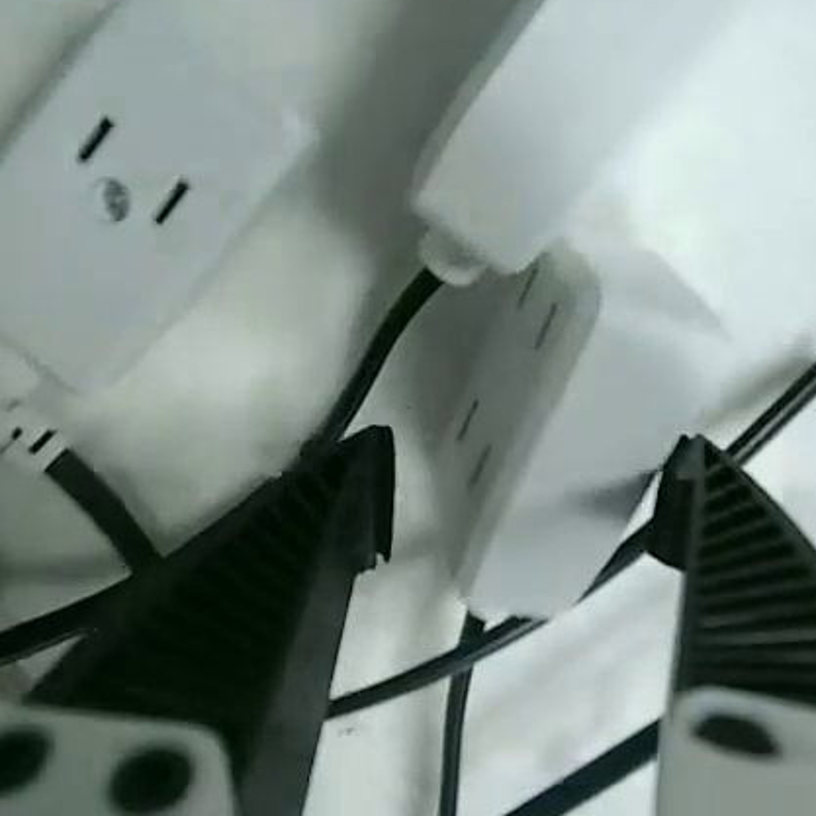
Question: Tap the plug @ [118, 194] on its side farthest from the white outlet block @ [601, 361]. Does it scoot right or left as the camera sees it?
Answer: right

Question: From the camera's view, the space between the white outlet block @ [601, 361] and the plug lies on which side of the plug, left or right?
Answer: right

Question: Using screen coordinates where y increases downward, is the dy needed to move a cursor from the plug to the white outlet block @ [601, 361] positive or negative?
Answer: positive

